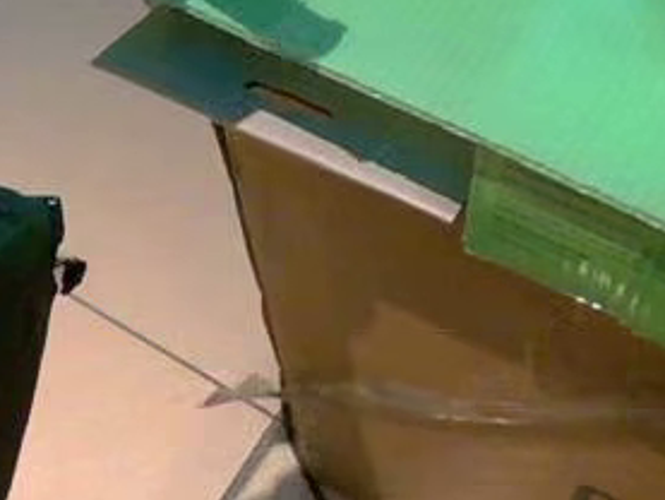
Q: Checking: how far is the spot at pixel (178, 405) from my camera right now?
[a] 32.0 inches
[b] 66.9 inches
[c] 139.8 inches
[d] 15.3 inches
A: [a] 32.0 inches
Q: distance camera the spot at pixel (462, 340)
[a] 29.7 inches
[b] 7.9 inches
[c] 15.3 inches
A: [c] 15.3 inches
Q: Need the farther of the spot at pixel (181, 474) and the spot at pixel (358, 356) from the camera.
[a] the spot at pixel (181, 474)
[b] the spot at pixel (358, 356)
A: [a] the spot at pixel (181, 474)
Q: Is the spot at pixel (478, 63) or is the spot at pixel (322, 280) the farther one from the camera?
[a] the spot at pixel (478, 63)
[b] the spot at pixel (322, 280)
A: [b] the spot at pixel (322, 280)
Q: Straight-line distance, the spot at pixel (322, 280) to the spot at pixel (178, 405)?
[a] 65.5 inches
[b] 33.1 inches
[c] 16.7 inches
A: [c] 16.7 inches
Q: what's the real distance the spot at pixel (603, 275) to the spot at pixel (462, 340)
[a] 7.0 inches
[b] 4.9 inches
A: [a] 7.0 inches
